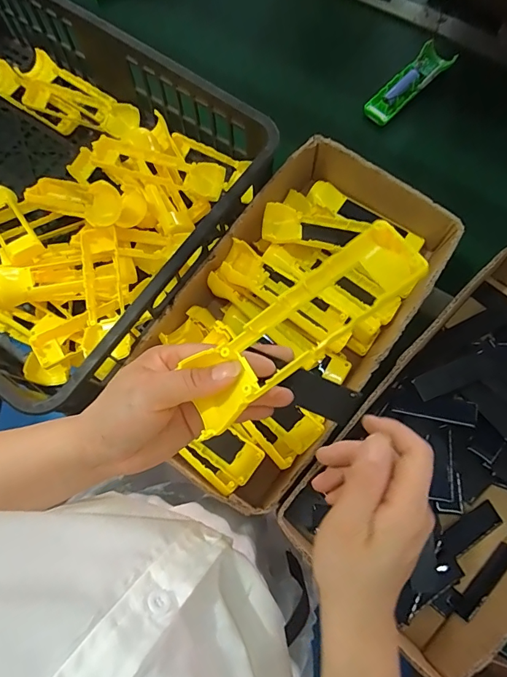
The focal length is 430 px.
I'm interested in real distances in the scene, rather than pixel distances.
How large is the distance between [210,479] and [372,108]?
1.957ft

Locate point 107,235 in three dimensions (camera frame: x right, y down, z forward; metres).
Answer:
(-0.178, -0.125, 0.519)

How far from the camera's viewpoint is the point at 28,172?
63.8 centimetres

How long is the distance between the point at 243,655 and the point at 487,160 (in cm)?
76.4

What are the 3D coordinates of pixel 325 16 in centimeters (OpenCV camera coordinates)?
(13.2, -59.1, 78.4)

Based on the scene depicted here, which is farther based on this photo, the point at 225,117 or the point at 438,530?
the point at 225,117

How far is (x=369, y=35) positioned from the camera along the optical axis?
771mm

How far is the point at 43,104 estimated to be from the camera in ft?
2.124

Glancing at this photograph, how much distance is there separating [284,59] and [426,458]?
827 mm

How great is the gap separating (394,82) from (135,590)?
0.755 meters

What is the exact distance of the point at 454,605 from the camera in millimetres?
462

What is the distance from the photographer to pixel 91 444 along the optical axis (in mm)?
266

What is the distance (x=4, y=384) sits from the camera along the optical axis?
42.1 centimetres

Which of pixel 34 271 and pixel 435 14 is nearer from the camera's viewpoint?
pixel 34 271

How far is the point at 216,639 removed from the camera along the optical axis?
0.774 feet

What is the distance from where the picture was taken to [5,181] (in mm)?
632

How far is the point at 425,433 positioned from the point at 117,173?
0.501 m

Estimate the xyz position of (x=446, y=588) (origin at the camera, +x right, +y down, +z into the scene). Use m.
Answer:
(0.207, 0.267, 0.457)

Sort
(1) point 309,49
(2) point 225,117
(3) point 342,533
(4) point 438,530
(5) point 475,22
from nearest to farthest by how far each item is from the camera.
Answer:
(3) point 342,533 < (4) point 438,530 < (2) point 225,117 < (5) point 475,22 < (1) point 309,49

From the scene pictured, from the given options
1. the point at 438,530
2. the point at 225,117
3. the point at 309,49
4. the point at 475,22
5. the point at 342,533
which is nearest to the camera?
the point at 342,533

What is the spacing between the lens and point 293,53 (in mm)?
810

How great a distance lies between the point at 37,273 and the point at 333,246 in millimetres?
367

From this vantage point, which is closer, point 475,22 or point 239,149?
point 239,149
